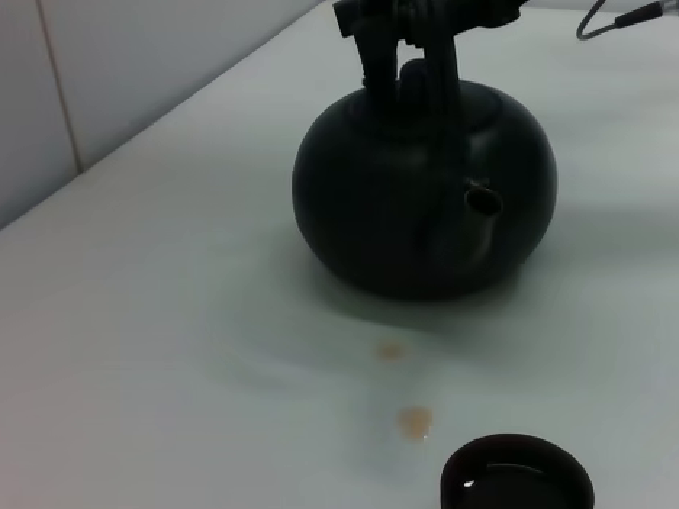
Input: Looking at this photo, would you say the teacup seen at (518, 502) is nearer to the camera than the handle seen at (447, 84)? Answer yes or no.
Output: yes
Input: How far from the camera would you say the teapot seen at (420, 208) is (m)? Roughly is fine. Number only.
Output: 0.40
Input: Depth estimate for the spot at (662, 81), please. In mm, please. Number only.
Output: 672
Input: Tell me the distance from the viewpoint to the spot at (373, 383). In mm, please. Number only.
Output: 396
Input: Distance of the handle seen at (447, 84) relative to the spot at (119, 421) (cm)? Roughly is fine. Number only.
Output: 21
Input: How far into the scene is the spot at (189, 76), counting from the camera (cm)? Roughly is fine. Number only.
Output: 71
